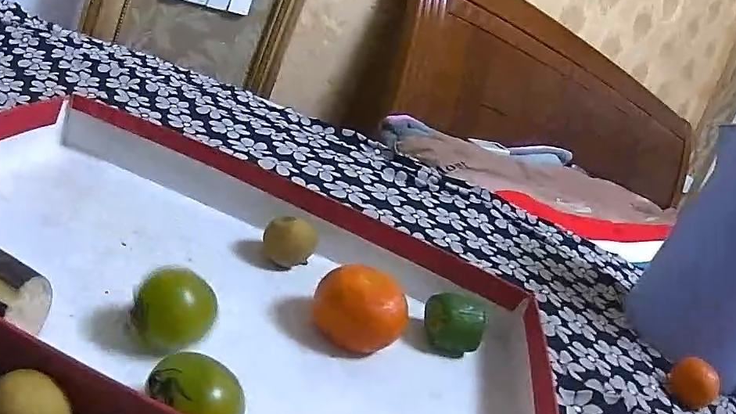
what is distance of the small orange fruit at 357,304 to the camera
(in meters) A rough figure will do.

0.26 meters.

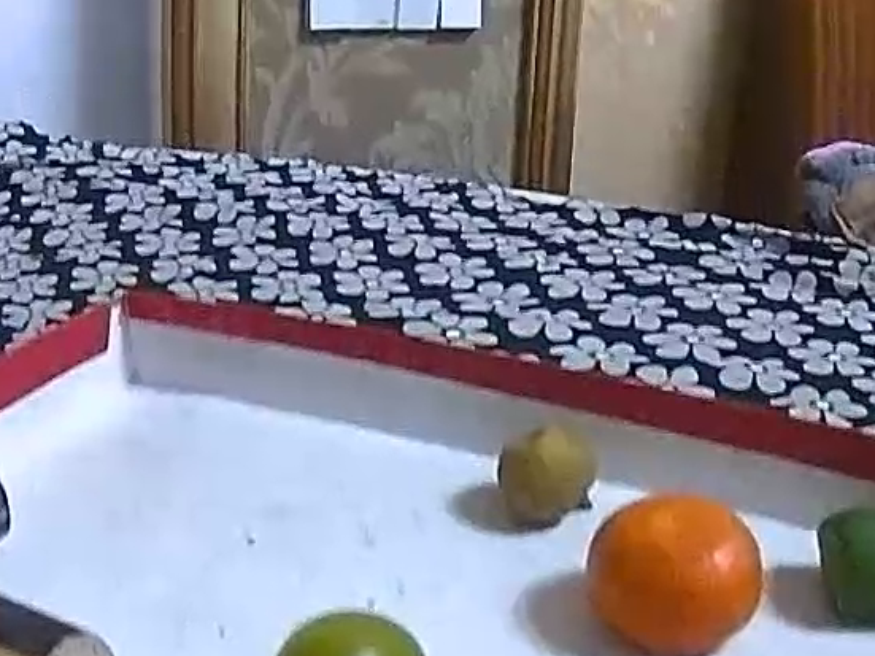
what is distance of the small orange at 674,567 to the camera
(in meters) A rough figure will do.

0.29 meters.

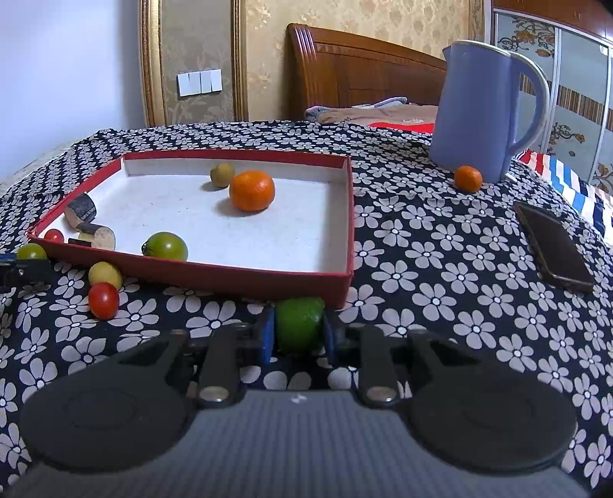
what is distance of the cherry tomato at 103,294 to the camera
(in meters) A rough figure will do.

0.16 meters.

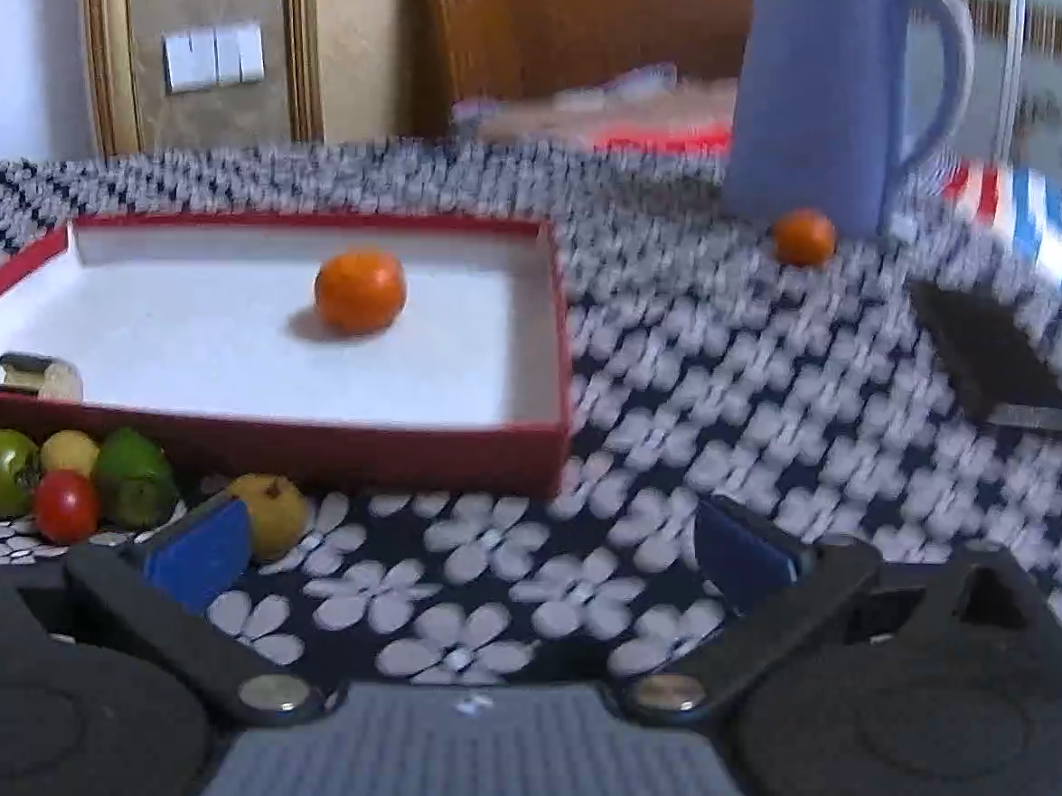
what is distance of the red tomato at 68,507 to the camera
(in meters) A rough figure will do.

0.19 meters.

